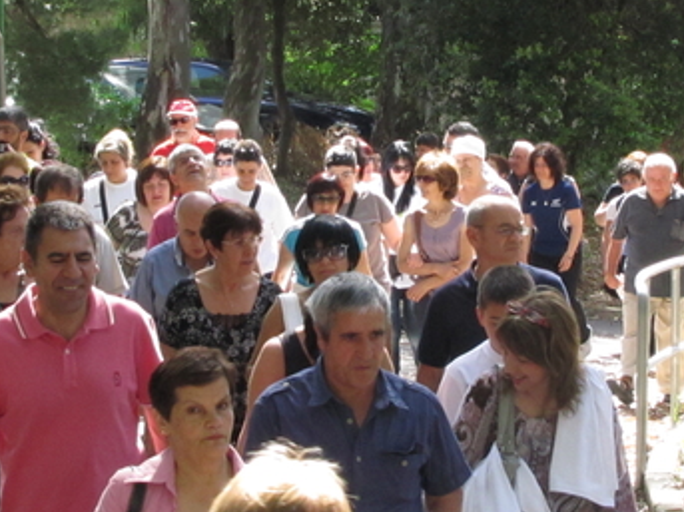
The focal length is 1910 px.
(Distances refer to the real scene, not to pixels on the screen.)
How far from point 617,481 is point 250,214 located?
2002mm

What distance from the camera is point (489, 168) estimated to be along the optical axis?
13.4 m

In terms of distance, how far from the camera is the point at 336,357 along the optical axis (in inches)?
206

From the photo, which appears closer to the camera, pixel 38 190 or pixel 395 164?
pixel 38 190

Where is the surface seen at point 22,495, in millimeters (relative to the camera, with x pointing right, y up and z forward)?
(-937, -703, 5607)

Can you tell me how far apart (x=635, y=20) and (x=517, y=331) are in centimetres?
1973

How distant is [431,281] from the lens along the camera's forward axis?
36.3 ft

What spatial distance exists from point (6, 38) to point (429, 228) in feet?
47.7

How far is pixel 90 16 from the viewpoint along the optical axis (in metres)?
27.9

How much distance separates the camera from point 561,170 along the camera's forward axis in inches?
562

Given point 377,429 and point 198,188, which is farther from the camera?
point 198,188

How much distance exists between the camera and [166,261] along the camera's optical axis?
8391 mm

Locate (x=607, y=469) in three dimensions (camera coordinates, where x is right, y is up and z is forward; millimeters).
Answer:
(795, -639, 5716)

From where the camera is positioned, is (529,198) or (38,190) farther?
(529,198)

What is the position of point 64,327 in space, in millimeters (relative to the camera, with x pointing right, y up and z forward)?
(-844, -219, 5819)

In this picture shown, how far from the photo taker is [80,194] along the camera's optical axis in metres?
9.02

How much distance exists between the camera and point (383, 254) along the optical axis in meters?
12.1

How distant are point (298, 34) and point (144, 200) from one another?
2337 cm

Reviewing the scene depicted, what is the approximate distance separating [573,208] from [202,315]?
7215 mm

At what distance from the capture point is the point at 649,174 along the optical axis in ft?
44.2

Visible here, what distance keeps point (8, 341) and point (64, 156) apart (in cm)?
2115

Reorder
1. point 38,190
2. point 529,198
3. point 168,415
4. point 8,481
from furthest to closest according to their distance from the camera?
point 529,198
point 38,190
point 8,481
point 168,415

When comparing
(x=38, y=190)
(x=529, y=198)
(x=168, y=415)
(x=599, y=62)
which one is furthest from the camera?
(x=599, y=62)
